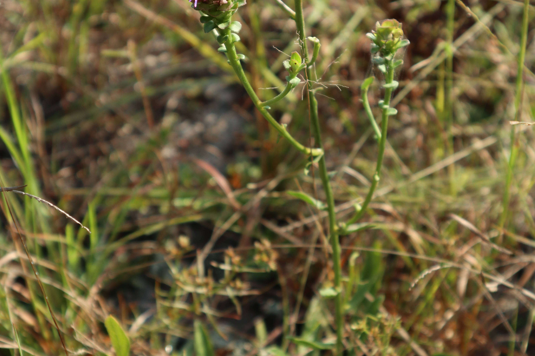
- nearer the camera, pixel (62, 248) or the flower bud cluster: the flower bud cluster
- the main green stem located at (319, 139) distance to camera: 370 millimeters
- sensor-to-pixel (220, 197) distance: 547 millimeters
